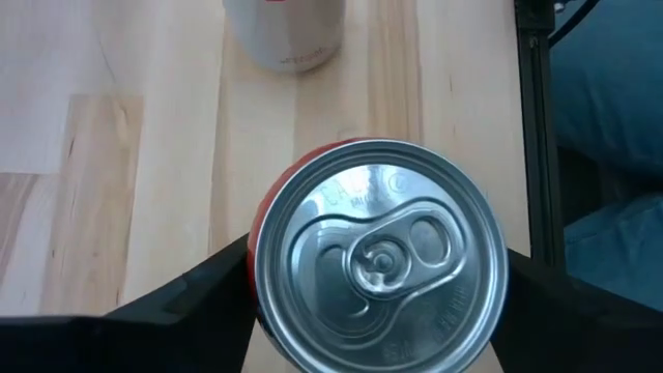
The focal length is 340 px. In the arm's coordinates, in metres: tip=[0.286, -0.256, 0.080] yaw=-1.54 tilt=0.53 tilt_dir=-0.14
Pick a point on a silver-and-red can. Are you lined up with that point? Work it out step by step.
Silver-and-red can: pixel (378, 250)
Going straight down, the gripper lands at: (365, 248)
Offset right in the image ≈ -0.002 m
Offset up in the image ≈ 0.000 m
Image right, in the arm's axes = (cos(yaw), sin(yaw)) = (cos(-1.54), sin(-1.54)) = (0.031, -1.000)
Image up, in the arm's axes = (-sin(yaw), cos(yaw)) = (1.000, 0.031)
Move = offset right × image right + offset up × image up = -0.002 × (0.031, -1.000) + 0.000 × (1.000, 0.031) = (0.000, 0.002) m
Target = tip + move = (0.286, -0.256) + (0.000, 0.002) = (0.286, -0.254) m
Length of the move = √(0.000² + 0.002²) = 0.002 m
Lined up (within 0.02 m)? 0.002 < 0.02, so yes
